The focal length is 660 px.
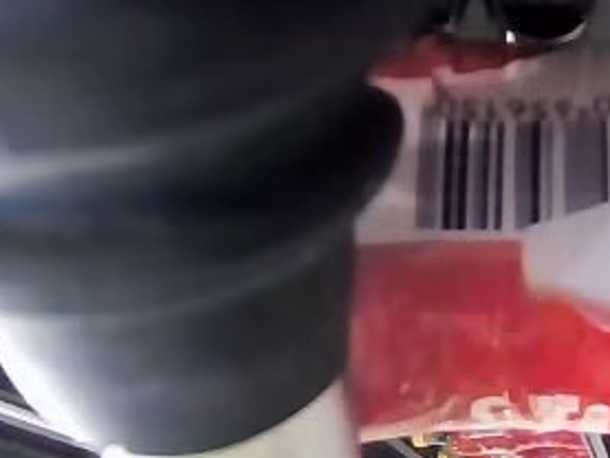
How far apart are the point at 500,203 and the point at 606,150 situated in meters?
0.02

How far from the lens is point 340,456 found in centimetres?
10.7

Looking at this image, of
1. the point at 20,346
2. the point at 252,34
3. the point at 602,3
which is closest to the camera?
the point at 252,34

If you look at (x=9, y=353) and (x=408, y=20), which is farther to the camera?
(x=9, y=353)

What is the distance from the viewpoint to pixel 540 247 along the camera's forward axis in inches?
3.67

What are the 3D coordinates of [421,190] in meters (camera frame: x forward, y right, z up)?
(0.097, 0.017, 0.006)

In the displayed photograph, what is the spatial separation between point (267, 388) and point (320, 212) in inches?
1.36

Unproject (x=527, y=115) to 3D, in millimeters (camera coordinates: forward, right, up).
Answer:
(95, 33, 17)

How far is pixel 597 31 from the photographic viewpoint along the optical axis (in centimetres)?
13.9

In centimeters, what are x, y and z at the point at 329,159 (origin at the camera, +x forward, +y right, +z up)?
(6.2, 0.2, 0.6)

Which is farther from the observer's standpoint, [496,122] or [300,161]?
[496,122]

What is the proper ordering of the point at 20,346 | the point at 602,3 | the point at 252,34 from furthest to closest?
the point at 602,3, the point at 20,346, the point at 252,34

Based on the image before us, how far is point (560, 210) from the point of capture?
0.09 meters

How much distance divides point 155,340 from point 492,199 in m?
0.05

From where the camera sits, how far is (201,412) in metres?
0.09

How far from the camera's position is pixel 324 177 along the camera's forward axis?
0.06 metres

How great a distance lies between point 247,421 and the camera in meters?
0.09

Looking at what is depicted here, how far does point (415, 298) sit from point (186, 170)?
53 millimetres

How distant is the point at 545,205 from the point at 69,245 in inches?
2.52

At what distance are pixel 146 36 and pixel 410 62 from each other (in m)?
0.07

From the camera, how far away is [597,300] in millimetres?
91

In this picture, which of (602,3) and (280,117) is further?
(602,3)

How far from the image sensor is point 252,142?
5.5cm
